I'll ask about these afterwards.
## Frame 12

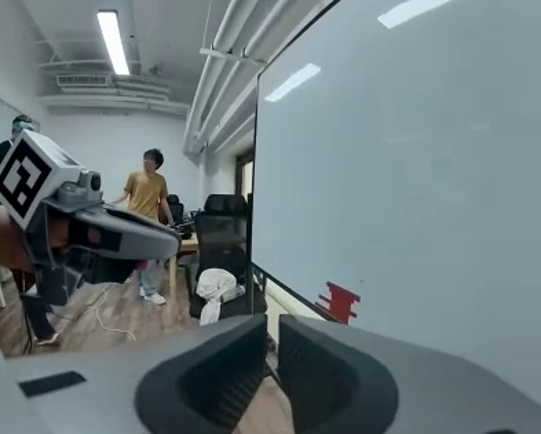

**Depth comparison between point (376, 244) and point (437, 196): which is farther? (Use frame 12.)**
The more distant is point (376, 244).

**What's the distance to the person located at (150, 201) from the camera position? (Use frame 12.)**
2.03 metres from the camera.

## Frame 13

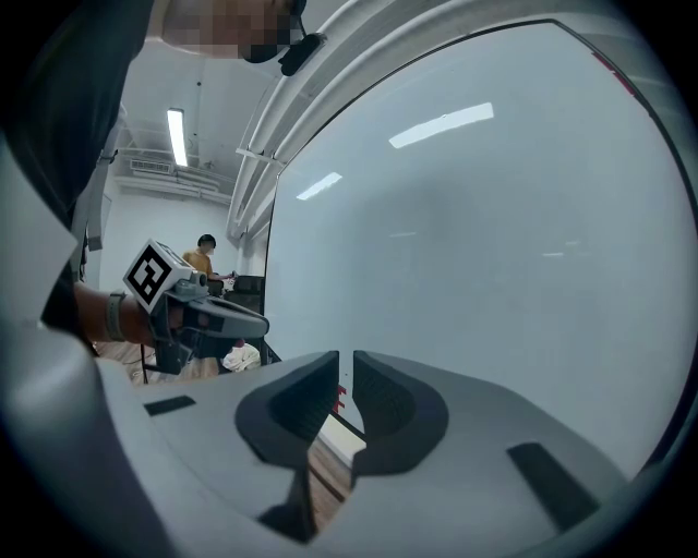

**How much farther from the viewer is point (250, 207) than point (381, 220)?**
I'd say 1.49 metres.

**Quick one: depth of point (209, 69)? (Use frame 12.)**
1.24 metres, roughly.

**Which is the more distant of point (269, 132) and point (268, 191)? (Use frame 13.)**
Probably point (268, 191).

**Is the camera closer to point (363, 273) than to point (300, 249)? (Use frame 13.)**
Yes.

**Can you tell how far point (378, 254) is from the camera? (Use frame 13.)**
Around 0.29 metres.

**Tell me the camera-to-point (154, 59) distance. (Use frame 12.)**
Point (154, 59) sits about 2.34 metres away.

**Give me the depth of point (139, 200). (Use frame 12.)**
1.96 metres, roughly.

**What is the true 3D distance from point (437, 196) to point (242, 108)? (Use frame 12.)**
Approximately 1.94 metres.

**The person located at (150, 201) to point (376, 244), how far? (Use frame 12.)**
I'd say 2.22 metres.

